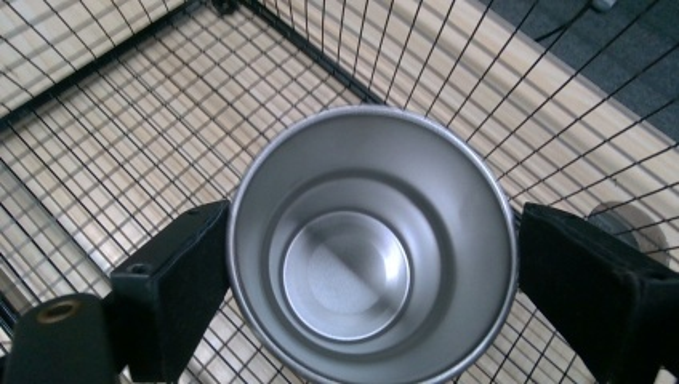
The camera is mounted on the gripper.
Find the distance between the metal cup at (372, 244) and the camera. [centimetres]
Its depth is about 10.9 centimetres.
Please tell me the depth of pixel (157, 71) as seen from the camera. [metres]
0.208 metres, roughly.
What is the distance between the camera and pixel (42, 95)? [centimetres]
The camera is 18.9 centimetres from pixel (42, 95).
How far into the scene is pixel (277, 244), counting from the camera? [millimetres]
99 millimetres from the camera.
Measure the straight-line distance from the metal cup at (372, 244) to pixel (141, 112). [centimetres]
Straight line: 16.5 centimetres.
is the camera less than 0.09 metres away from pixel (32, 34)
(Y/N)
N
